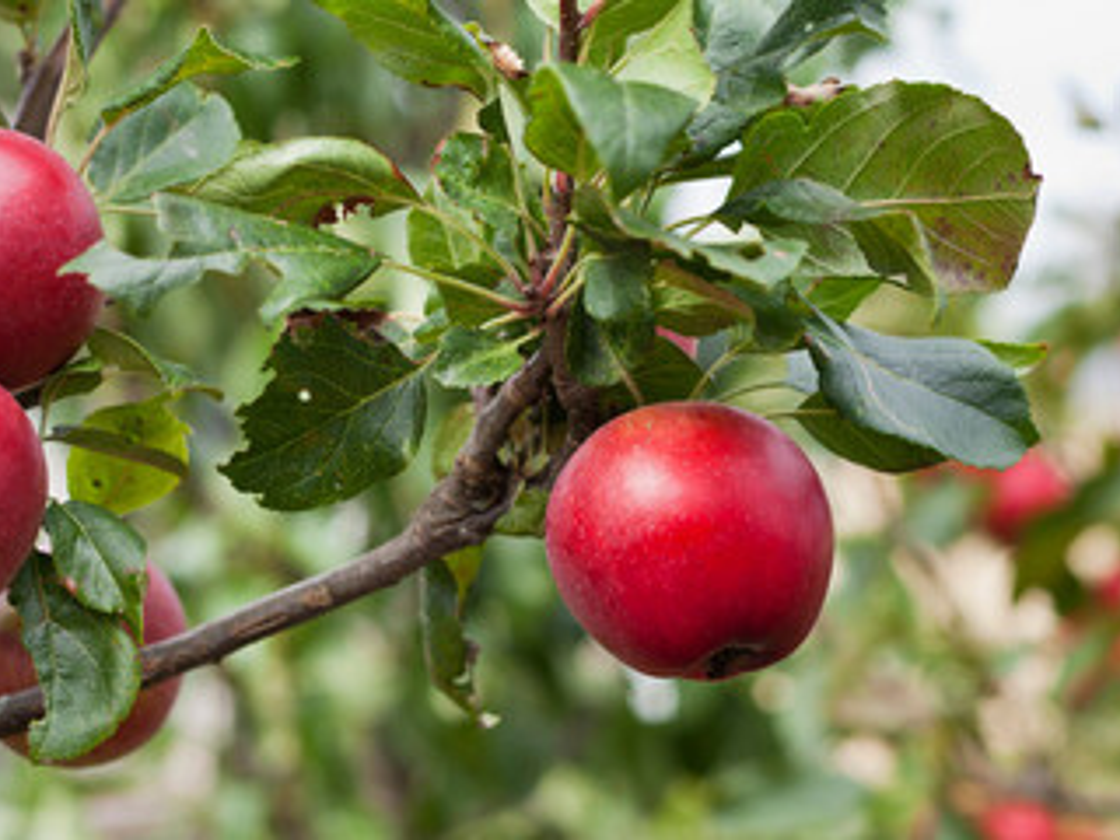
I'd like to know the width of the green leaf located at [908, 180].
The green leaf located at [908, 180] measures 1.9 inches across.
How wide is the red apple located at [691, 540], so I know how far to open the claw?
To grasp the red apple located at [691, 540], the gripper must open about 2.8 inches.
Report the depth value at the sunlit leaf located at [71, 663].
The range from the camera to the sunlit leaf located at [71, 663] is 22.0 inches.
